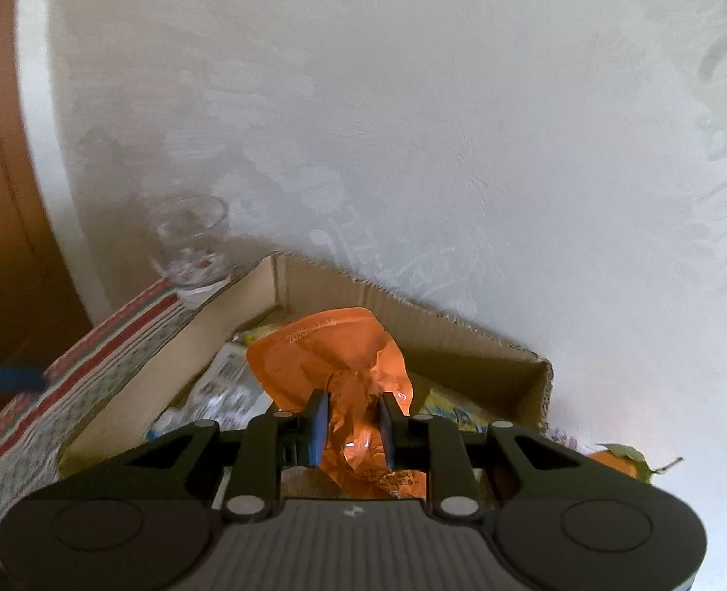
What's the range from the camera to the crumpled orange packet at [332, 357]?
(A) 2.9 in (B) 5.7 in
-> (B) 5.7 in
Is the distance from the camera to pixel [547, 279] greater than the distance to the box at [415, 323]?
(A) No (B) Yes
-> (A) No
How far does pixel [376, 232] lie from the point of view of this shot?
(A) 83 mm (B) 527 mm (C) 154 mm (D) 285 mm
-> (D) 285 mm
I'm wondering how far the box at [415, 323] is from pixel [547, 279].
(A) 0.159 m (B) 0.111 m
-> (B) 0.111 m
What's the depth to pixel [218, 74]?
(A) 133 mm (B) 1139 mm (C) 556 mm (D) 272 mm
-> (D) 272 mm
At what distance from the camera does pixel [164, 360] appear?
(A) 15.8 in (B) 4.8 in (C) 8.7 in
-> (C) 8.7 in
